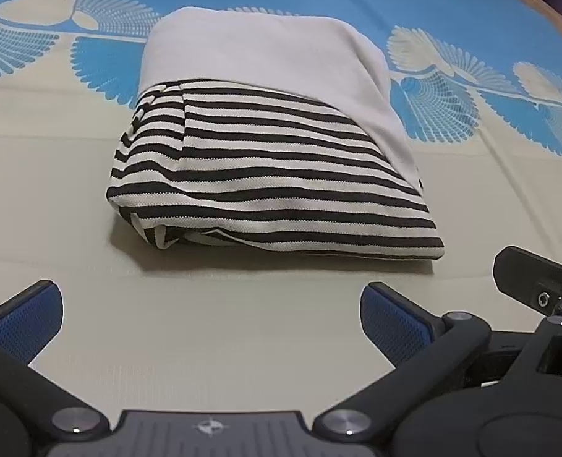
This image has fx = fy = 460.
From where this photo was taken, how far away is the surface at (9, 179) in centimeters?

~34cm

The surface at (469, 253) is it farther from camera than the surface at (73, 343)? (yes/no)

Yes

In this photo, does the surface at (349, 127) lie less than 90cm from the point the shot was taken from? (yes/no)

Yes

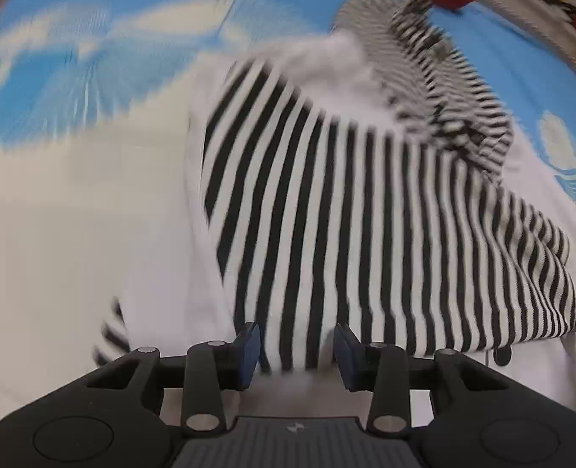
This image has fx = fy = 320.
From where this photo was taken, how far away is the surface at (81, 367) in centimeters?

~15cm

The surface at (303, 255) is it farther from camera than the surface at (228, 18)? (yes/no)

No

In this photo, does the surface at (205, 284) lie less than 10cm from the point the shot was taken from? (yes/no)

No

